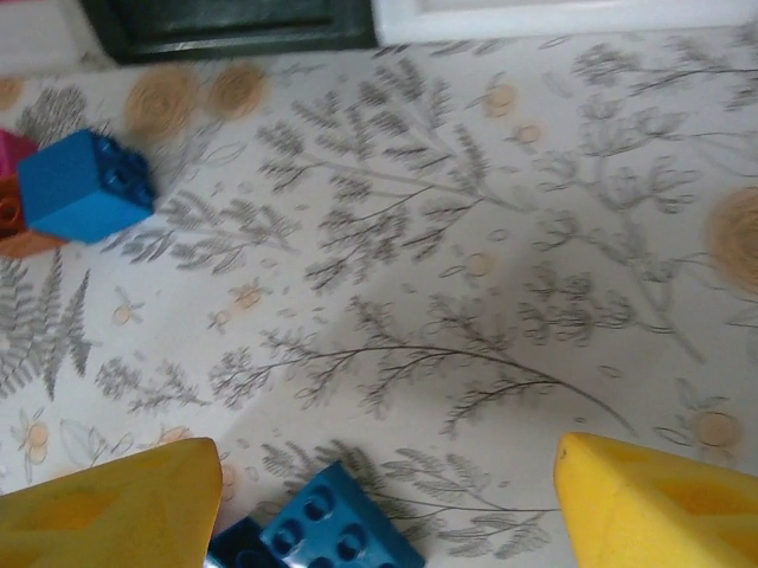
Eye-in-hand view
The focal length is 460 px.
Given the location of the pink brick @ (14, 147), what camera-frame translation (left/right, up/down, forward/back) would bring the blue lego @ (85, 186) to it? 0.059m to the left, then 0.027m up, then 0.038m forward
Is the blue brick @ (238, 547) more than 0.17m distant from the gripper fingertips along a straight line? no
